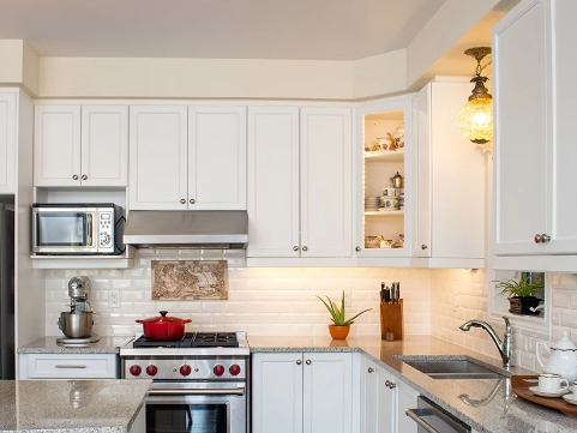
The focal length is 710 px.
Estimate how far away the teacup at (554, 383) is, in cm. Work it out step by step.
Endpoints: (537, 383), (568, 384)
Actual size ≈ 10.7 cm
Size in pixels = √((568 − 537)² + (384 − 383)²) = 31 px
Distance = focal length × actual size / size in pixels = 710 × 10.7 / 31 = 245.1 cm
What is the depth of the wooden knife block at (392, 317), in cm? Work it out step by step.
Endpoints: (391, 301), (390, 340)
Actual size ≈ 25.0 cm
Size in pixels = √((391 − 390)² + (340 − 301)²) = 39 px
Distance = focal length × actual size / size in pixels = 710 × 25.0 / 39 = 455.1 cm
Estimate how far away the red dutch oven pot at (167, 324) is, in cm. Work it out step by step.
Endpoints: (135, 321), (191, 321)
Actual size ≈ 34.1 cm
Size in pixels = 191 − 135 = 56 px
Distance = focal length × actual size / size in pixels = 710 × 34.1 / 56 = 432.3 cm
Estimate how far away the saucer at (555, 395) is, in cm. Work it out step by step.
Endpoints: (528, 389), (570, 391)
Actual size ≈ 14.6 cm
Size in pixels = √((570 − 528)² + (391 − 389)²) = 42 px
Distance = focal length × actual size / size in pixels = 710 × 14.6 / 42 = 246.8 cm
